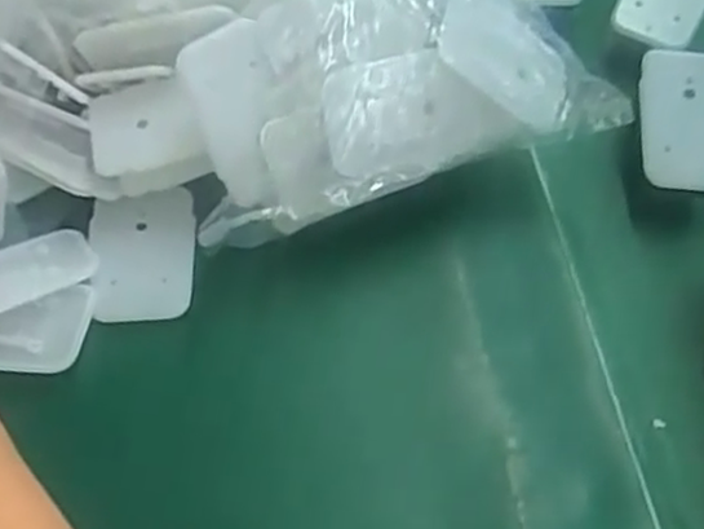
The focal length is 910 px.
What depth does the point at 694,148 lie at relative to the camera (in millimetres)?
407

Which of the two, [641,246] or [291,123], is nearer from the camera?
[291,123]

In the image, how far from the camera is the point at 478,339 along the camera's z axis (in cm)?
37.8

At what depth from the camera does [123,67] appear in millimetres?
393

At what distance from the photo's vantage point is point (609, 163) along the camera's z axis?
42.9cm

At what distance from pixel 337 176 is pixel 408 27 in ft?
0.214

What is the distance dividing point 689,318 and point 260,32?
0.718ft

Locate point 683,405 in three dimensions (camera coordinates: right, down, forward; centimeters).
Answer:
(13.8, 5.9, 37.3)

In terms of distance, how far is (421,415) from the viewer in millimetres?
355

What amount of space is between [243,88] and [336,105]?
1.54 inches

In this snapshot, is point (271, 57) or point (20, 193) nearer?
point (271, 57)

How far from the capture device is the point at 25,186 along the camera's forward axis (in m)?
0.400

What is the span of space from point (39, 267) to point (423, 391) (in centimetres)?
16.6

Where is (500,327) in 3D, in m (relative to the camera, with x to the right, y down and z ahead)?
(0.062, 0.027, 0.379)

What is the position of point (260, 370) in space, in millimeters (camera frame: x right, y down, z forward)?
(-37, 43, 369)

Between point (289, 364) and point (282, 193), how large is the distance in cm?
7.0

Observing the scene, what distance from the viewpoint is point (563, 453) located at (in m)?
0.349

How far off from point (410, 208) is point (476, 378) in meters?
0.082

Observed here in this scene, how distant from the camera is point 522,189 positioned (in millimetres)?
393

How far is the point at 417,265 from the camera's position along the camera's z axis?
0.396m
